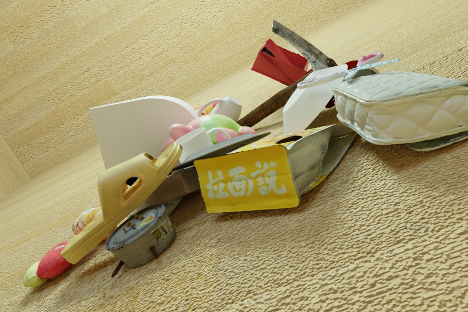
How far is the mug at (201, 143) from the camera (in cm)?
81.3
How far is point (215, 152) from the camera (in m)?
0.69
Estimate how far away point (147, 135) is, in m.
1.02
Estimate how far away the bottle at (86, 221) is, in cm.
80.5
